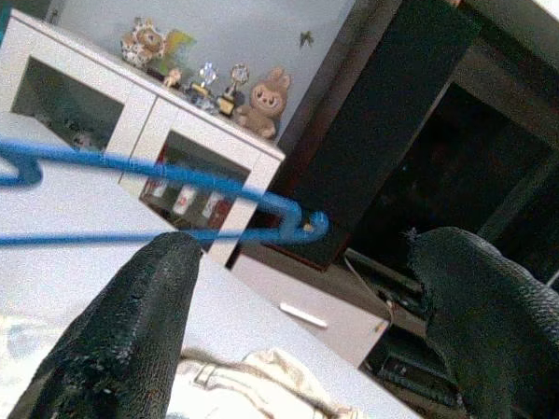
- Compute the depth difference, the spot at (84, 137) minus the spot at (481, 243).
a) 96.5 cm
b) 46.7 cm
- a)
- Compute the depth difference, the spot at (200, 76) minus the spot at (445, 77).
a) 7.5 cm
b) 19.7 cm
c) 12.1 cm
d) 31.8 cm
- b)
- Compute the depth difference, the spot at (462, 5) minus the spot at (112, 357).
a) 59.2 cm
b) 125.0 cm
- b)
- Depth of the spot at (266, 118) from the viewer?
a) 129.0 cm
b) 352.3 cm
c) 213.2 cm
- a)
- how far is the spot at (200, 76) from the spot at (481, 243) in real life
a) 281.9 cm
b) 130.6 cm
- b)
